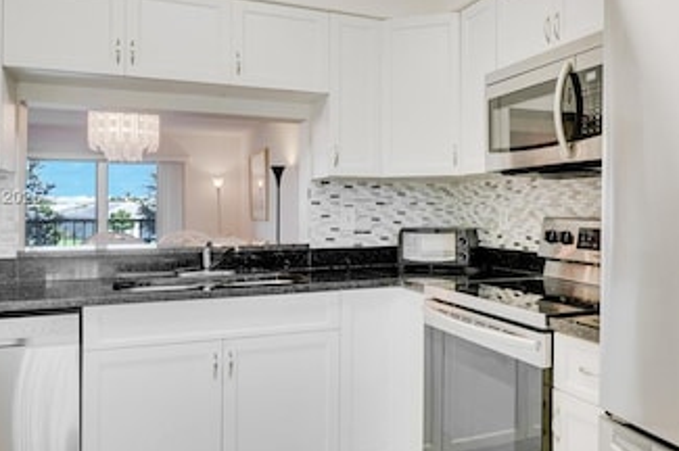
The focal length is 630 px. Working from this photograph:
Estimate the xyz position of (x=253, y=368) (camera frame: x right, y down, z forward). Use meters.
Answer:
(-0.32, 0.56, 2.62)

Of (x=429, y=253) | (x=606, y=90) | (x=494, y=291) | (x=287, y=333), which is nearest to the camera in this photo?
(x=606, y=90)

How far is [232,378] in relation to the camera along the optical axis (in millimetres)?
2594

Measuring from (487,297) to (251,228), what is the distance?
1.51 metres

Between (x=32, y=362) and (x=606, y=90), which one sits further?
(x=32, y=362)

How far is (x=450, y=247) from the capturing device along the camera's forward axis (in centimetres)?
317

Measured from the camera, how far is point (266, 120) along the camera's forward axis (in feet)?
10.8

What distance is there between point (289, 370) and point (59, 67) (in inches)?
60.0

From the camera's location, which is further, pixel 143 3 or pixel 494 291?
pixel 143 3

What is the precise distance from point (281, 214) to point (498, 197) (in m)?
1.11

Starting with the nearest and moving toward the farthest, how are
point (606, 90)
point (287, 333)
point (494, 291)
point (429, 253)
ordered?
point (606, 90), point (494, 291), point (287, 333), point (429, 253)

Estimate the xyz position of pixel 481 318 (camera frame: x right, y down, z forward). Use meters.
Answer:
(0.48, 0.31, 2.07)

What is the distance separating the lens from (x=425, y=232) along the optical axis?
3192mm

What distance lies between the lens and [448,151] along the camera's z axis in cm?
291

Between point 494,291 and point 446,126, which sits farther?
point 446,126

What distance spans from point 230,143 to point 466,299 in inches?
62.9

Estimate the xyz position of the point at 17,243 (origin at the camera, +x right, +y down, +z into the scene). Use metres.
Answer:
(-1.33, 0.07, 2.96)

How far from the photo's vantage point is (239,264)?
3.22 meters

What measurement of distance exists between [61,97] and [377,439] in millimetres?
2037

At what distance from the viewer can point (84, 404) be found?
8.03 feet

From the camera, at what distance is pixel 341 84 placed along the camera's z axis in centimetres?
306

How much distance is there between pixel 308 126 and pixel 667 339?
2406mm

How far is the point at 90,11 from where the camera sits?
275 centimetres
